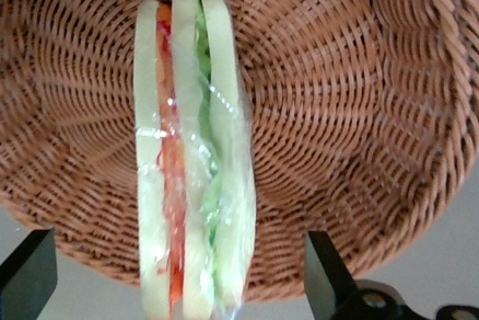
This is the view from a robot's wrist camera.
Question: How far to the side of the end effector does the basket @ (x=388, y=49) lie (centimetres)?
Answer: Lining my fingers up with the basket @ (x=388, y=49) takes a sideways move of 10.6 cm to the right.

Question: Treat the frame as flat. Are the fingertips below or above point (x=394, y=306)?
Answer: In the frame, the fingertips are above point (x=394, y=306).

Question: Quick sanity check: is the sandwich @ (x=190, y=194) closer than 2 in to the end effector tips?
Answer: Yes

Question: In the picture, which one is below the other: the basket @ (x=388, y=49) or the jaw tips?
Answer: In the picture, the jaw tips are below the basket @ (x=388, y=49).

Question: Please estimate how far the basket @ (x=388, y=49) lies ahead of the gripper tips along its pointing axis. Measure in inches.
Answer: In the gripper's forward direction, the gap from the tips to the basket @ (x=388, y=49) measures 2.9 in.

